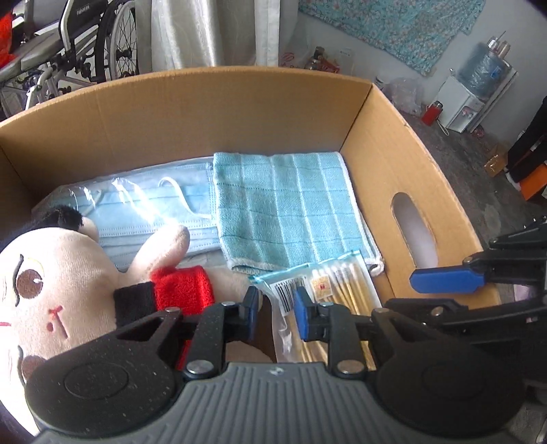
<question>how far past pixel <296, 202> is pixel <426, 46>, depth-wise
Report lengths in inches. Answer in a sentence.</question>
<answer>Pixel <426, 46> is farther from the camera than pixel <296, 202> by 31.6 in.</answer>
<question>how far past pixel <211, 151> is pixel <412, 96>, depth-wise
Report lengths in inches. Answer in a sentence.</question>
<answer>Pixel <412, 96> is farther from the camera than pixel <211, 151> by 41.3 in.</answer>
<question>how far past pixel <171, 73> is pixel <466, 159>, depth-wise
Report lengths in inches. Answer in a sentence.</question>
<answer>Pixel <466, 159> is farther from the camera than pixel <171, 73> by 45.3 in.</answer>
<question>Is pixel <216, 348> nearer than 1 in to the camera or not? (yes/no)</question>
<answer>no</answer>
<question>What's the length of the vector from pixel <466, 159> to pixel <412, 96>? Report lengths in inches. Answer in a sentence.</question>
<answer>The distance separating pixel <466, 159> and pixel <412, 96> is roughly 21.8 in.</answer>
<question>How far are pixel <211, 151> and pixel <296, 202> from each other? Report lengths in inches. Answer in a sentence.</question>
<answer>Between pixel <211, 151> and pixel <296, 202>, the distance is 3.8 in.</answer>
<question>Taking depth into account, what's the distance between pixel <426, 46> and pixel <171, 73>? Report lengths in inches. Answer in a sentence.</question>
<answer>Pixel <426, 46> and pixel <171, 73> sit about 67.0 in from each other.</answer>
